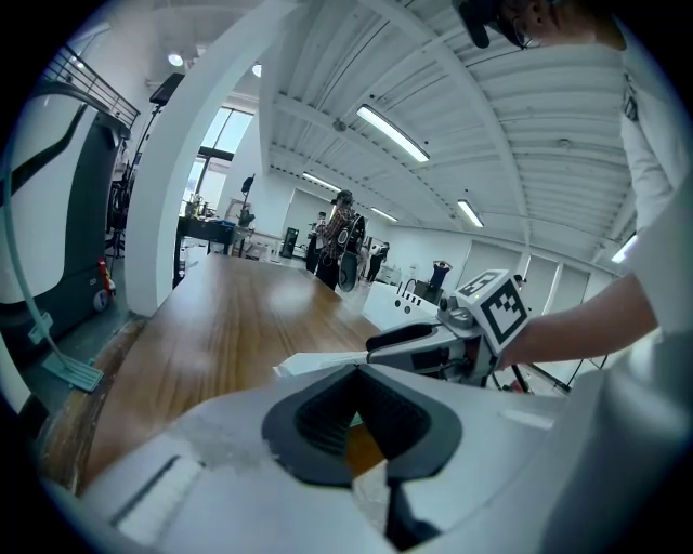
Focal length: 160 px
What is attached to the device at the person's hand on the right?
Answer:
a black-and-white square marker
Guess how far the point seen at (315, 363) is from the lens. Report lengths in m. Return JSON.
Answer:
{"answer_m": 0.22}
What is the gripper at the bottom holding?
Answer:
nothing clearly visible
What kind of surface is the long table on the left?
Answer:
brown wood-grain
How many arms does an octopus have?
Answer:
An octopus has eight arms.
